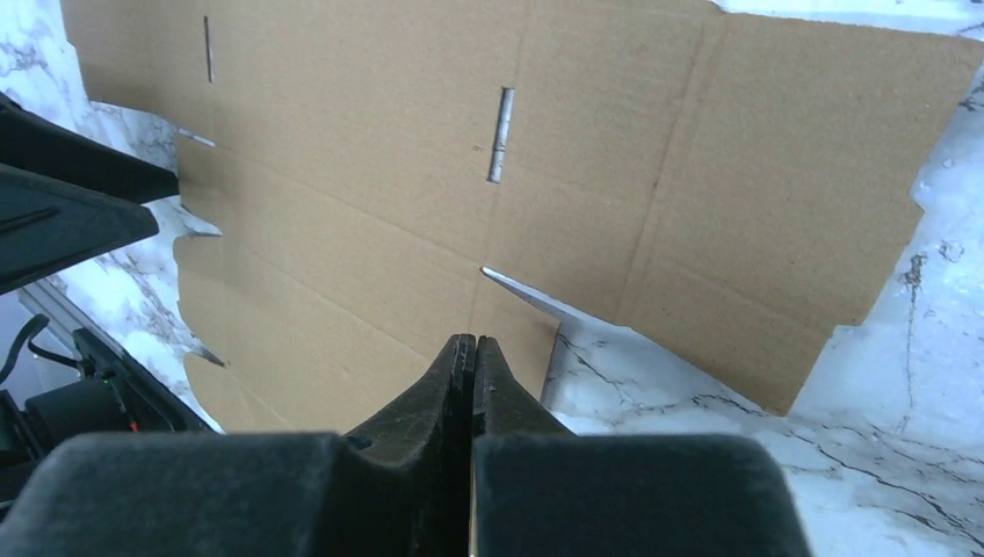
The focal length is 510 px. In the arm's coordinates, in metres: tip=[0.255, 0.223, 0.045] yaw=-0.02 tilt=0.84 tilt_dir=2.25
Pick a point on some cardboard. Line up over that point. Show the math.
Cardboard: at (699, 208)
Going straight down, the gripper lands at: (533, 316)
Error right in the image ≈ 0.052 m
Error up in the image ≈ 0.040 m
Image right, in the arm's axes = (cos(yaw), sin(yaw)) = (cos(-0.02), sin(-0.02)) = (1.000, -0.020)
Image up, in the arm's axes = (-sin(yaw), cos(yaw)) = (0.020, 1.000)
Move = error right · image right + error up · image up = 0.052 · (1.000, -0.020) + 0.040 · (0.020, 1.000) = (0.053, 0.039) m
Target = tip + move = (0.255, 0.223) + (0.053, 0.039) = (0.308, 0.262) m
Length of the move = √(0.053² + 0.039²) = 0.066 m
Already lined up (within 0.02 m)? 0.066 ≥ 0.02, so no
